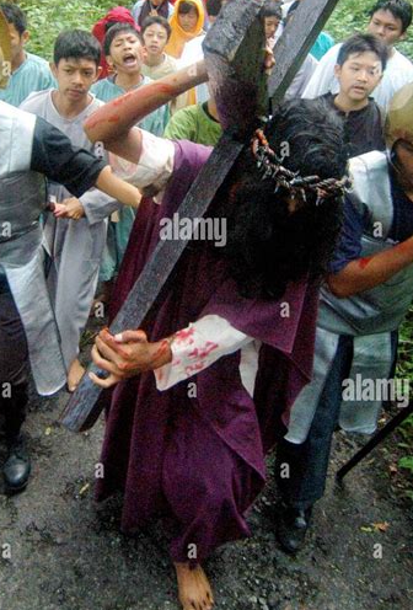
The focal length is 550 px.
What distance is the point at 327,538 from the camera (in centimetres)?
292

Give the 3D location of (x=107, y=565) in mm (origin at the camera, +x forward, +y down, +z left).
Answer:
(2592, 1181, 454)

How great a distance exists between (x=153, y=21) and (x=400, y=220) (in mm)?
4042

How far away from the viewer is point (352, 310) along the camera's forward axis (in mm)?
2523

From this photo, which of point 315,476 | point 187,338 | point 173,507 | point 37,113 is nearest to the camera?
point 187,338

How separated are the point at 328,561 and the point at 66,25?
321 inches

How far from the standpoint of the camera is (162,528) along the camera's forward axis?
2.80 m

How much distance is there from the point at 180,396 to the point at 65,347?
164cm

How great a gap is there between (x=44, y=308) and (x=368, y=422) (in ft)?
5.88

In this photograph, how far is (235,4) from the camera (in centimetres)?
129

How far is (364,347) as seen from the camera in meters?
2.65

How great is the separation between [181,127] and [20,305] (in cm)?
137

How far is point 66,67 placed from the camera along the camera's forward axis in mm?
3235

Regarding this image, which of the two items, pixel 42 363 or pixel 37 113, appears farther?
pixel 37 113

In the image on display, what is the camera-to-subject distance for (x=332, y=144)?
1.60m

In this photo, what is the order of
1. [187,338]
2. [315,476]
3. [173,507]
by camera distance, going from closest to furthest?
[187,338]
[173,507]
[315,476]

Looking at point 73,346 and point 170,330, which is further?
point 73,346

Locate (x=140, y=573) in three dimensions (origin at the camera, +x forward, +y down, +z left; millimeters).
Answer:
(2597, 1219, 302)

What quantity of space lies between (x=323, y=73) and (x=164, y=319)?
9.14ft

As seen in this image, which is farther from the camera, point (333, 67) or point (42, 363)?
point (333, 67)

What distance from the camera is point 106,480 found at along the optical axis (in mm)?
2637

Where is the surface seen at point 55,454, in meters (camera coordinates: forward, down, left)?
(3.12, 0.83, 0.85)

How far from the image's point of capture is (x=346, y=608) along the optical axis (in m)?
2.61
